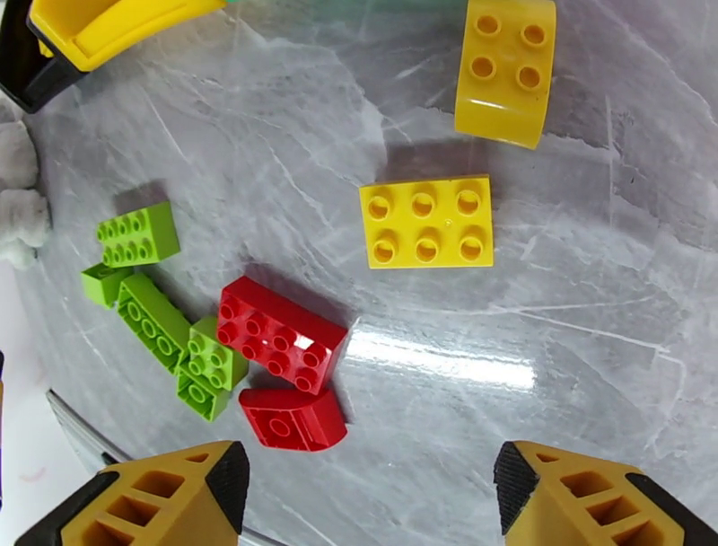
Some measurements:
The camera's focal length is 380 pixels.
Query: Would the fingertips undershoot the yellow lego @ (510, 37) if the gripper advanced 0.1m? Answer in JSON.
Result: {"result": false}
Query: Is the red lego @ (275, 332) outside the sphere of radius 0.2m centered on the gripper fingertips? Answer in JSON.
Result: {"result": false}
Query: Should the yellow lego @ (510, 37) be moved right or left so that it lands in the horizontal middle of the photo? Answer in JSON.
Result: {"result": "left"}
Query: Within the camera frame, is the red lego @ (275, 332) situated up or down from the yellow lego @ (510, 37)? Answer in JSON.
Result: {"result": "down"}
